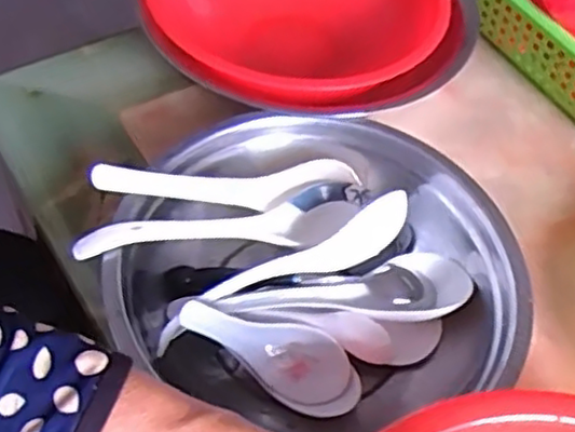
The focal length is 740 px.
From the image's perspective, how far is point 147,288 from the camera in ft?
1.74

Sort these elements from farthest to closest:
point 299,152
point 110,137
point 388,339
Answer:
point 110,137
point 299,152
point 388,339

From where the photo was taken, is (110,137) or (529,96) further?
(529,96)

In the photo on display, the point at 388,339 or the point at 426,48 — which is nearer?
the point at 388,339

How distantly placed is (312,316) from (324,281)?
0.128 ft

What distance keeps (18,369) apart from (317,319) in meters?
0.22

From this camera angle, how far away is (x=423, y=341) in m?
0.50

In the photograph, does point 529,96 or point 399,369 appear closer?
point 399,369

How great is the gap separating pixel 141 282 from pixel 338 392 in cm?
16.1

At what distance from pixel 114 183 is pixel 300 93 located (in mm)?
166

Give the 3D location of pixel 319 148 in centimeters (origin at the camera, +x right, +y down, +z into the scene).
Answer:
(2.4, -5.0, 55.4)

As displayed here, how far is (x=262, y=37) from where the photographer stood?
2.254 feet

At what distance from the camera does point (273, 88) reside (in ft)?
1.86

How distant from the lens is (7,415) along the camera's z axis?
1.033ft

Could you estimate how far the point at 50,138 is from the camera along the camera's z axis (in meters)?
0.61

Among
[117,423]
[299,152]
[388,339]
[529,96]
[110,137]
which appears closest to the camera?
[117,423]

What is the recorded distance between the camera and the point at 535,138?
664mm

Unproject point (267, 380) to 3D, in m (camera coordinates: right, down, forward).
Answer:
(-0.013, 0.106, 0.476)

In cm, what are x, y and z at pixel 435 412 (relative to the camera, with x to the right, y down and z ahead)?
(7.8, 10.3, 39.4)

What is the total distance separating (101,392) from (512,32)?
523 millimetres

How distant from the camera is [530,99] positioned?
0.69 m

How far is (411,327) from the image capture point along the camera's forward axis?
0.50 m

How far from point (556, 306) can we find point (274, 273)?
0.22 m
